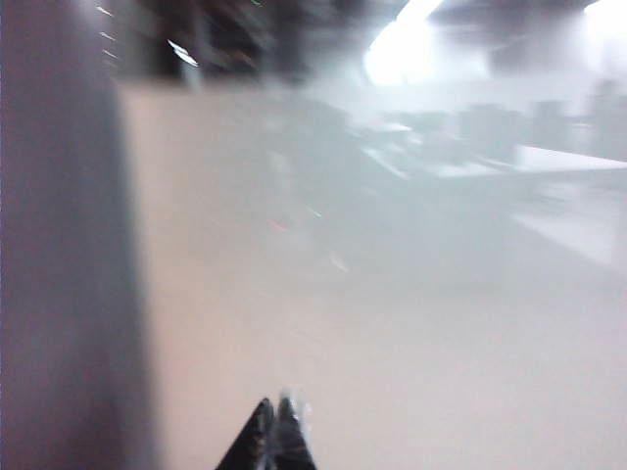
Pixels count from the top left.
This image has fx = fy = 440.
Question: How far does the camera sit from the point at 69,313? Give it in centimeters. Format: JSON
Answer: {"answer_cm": 48.2}

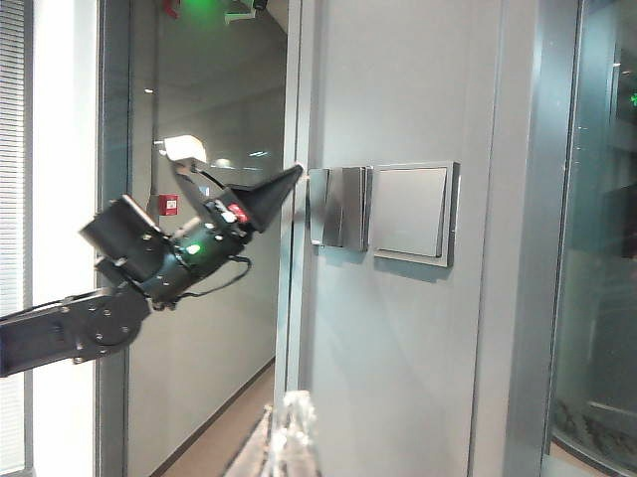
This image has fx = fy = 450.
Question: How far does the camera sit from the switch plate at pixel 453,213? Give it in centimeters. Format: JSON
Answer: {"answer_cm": 37.5}

